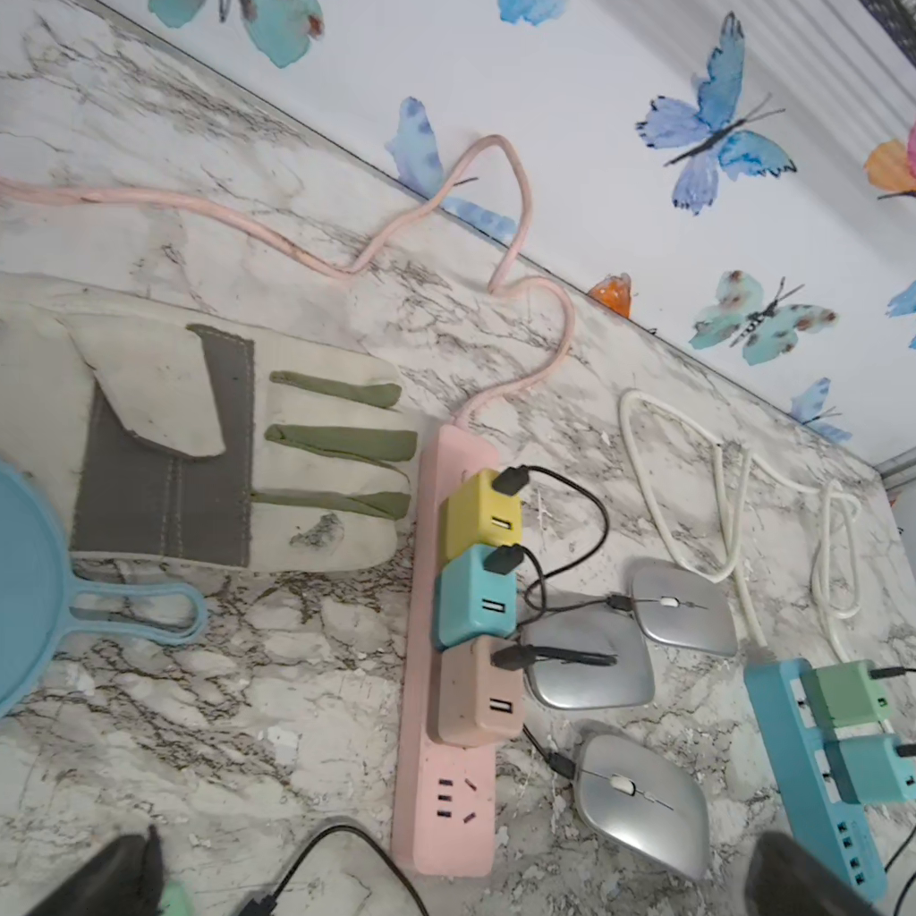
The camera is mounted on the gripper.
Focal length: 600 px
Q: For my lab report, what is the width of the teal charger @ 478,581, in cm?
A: 4.0 centimeters
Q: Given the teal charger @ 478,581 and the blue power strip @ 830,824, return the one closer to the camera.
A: the teal charger
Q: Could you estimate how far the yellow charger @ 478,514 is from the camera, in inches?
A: 11.8 inches
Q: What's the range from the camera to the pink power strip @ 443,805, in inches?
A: 11.1 inches
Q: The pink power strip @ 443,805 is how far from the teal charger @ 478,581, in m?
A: 0.099 meters
